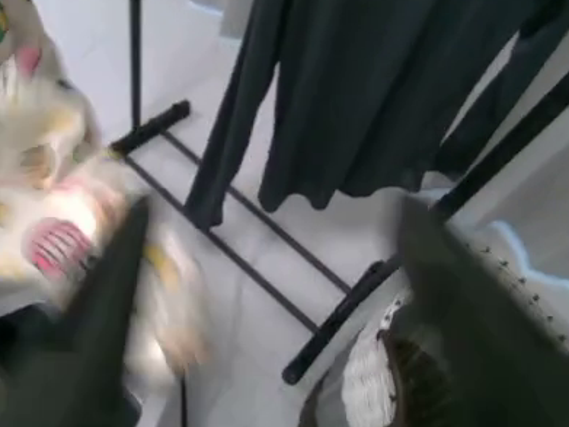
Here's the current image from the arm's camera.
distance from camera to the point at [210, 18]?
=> About 162.6 cm
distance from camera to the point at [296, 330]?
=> About 111.0 cm
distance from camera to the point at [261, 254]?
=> About 119.1 cm
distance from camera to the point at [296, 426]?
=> About 99.5 cm
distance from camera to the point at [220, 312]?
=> About 108.6 cm
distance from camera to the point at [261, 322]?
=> About 109.7 cm
